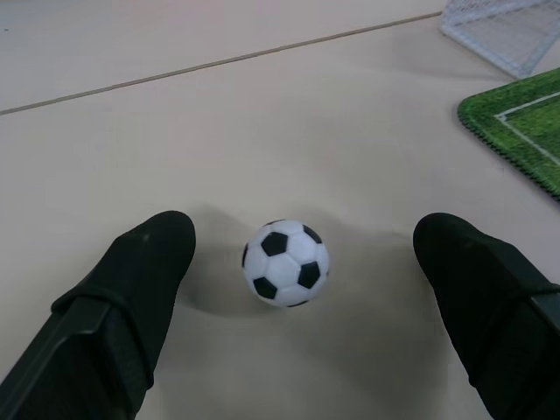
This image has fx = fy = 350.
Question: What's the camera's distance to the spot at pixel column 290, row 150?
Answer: Close to 121 mm.

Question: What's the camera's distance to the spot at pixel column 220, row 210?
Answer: Close to 104 mm.

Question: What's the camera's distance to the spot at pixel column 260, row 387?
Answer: Close to 77 mm.

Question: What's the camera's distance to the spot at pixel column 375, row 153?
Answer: Close to 120 mm.

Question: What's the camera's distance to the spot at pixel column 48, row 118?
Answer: Close to 129 mm.

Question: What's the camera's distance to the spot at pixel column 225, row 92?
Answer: Close to 140 mm.

